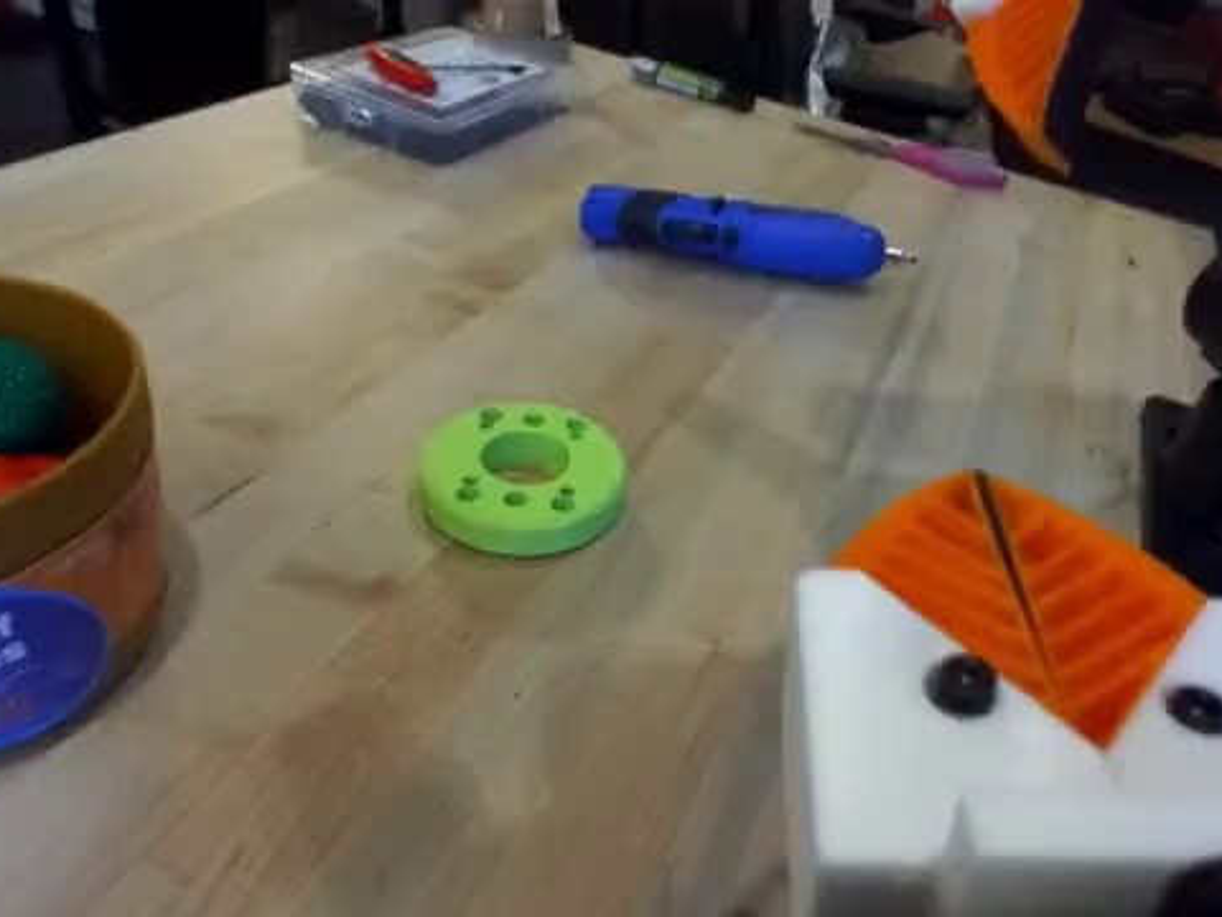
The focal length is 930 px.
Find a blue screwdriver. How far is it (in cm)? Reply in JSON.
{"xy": [734, 238], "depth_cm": 60.9}
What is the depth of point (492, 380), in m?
0.480
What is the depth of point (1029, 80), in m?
0.257
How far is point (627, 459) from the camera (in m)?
0.448
